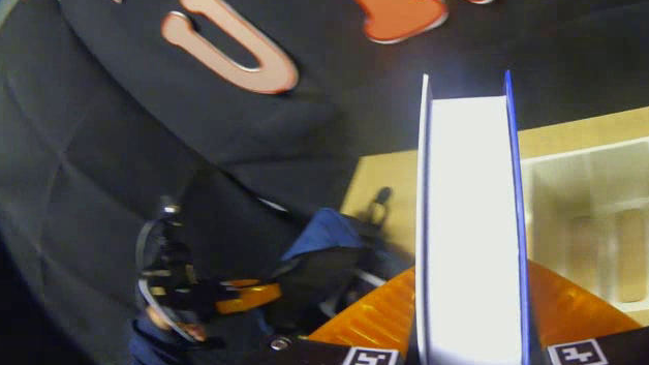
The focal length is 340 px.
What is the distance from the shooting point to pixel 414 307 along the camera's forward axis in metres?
0.117

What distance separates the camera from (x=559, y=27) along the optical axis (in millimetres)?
264

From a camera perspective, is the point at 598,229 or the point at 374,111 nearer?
the point at 598,229

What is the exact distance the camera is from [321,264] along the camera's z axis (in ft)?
1.831

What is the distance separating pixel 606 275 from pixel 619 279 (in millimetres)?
24

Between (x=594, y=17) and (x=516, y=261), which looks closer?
(x=516, y=261)

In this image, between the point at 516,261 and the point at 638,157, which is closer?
the point at 516,261

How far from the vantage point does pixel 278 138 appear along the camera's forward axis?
0.843 metres

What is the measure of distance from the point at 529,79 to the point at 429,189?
15.46 inches

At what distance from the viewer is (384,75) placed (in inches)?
18.81

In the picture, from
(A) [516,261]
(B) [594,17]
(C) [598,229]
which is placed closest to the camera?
(A) [516,261]

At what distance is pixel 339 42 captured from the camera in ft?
1.397

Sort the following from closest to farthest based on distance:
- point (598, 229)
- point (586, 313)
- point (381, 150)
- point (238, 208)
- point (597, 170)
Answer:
point (586, 313), point (597, 170), point (598, 229), point (381, 150), point (238, 208)

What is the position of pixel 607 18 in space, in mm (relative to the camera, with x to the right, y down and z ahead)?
(299, -203, 217)

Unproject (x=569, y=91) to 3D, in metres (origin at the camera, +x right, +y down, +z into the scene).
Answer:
(0.370, -0.152, 0.381)

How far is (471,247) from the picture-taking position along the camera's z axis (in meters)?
0.116

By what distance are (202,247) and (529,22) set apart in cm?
102.2

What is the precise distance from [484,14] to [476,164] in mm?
285

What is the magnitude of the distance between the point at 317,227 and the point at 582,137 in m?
0.576

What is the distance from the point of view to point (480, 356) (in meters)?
0.101

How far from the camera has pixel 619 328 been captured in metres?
0.065

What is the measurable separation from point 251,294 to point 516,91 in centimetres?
55.2

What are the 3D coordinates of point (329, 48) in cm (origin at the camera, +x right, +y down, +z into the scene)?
(-0.4, -21.5, 44.4)
